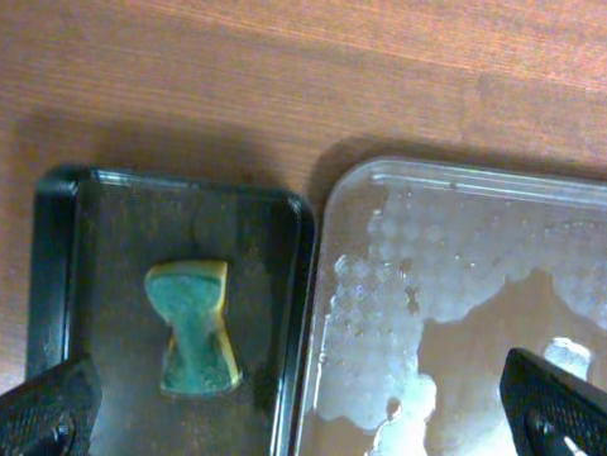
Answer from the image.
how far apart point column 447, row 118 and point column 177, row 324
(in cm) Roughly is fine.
25 centimetres
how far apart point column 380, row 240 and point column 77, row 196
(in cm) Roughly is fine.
23 centimetres
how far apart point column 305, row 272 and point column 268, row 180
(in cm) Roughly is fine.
8 centimetres
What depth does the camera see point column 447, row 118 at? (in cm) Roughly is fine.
31 centimetres
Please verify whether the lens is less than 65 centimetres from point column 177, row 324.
Yes
